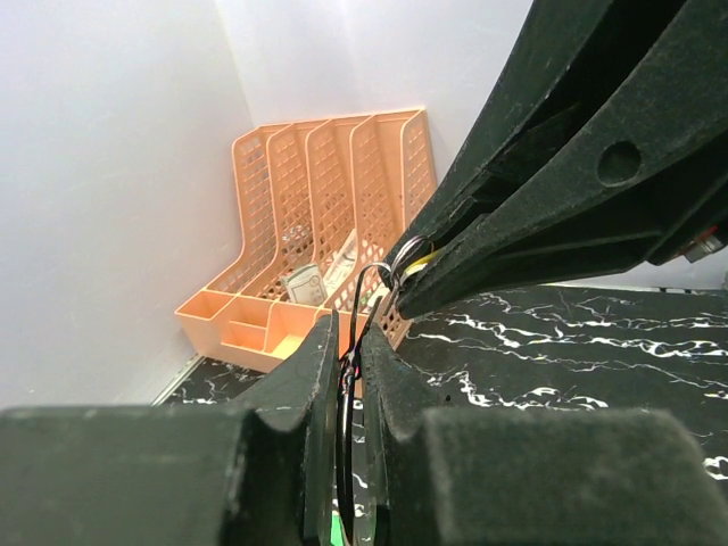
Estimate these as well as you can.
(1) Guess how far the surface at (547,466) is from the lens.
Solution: 3.1 cm
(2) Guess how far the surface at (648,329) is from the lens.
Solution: 56.0 cm
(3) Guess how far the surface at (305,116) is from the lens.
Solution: 76.0 cm
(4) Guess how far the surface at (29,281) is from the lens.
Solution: 53.5 cm
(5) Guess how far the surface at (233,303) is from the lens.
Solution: 68.3 cm
